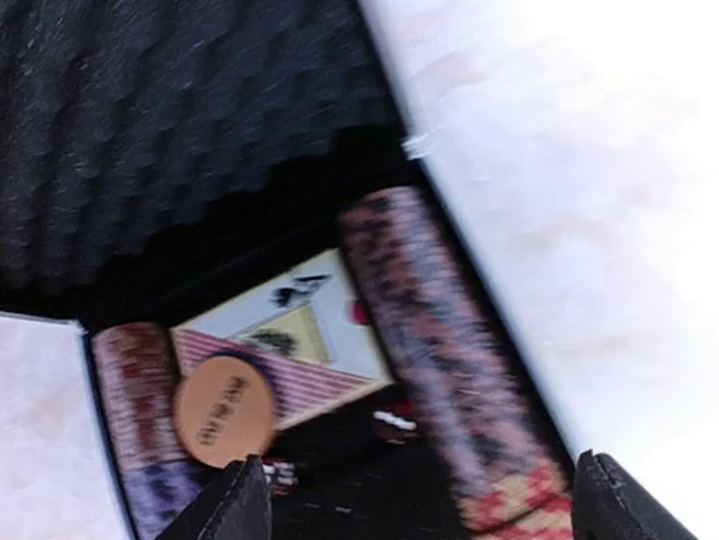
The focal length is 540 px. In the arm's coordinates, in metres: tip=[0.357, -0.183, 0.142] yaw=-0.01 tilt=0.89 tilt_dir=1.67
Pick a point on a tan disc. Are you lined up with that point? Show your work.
Tan disc: pixel (222, 402)
Spot straight below the gripper: (453, 468)
Offset right in the picture ~ -0.097 m
Offset up in the picture ~ 0.025 m
Picture right, in the arm's axes = (cos(yaw), sin(yaw)) = (cos(-0.01), sin(-0.01)) = (1.000, -0.010)
Picture up, in the arm's axes = (-sin(yaw), cos(yaw)) = (0.010, 1.000)
Move = offset right * picture right + offset up * picture up = -0.097 * (1.000, -0.010) + 0.025 * (0.010, 1.000) = (-0.097, 0.026) m
Target = tip + move = (0.357, -0.183) + (-0.097, 0.026) = (0.260, -0.157) m
Length of the move = sqrt((-0.097)**2 + 0.026**2) = 0.100 m
Lined up (within 0.02 m)? 0.100 >= 0.02, so no
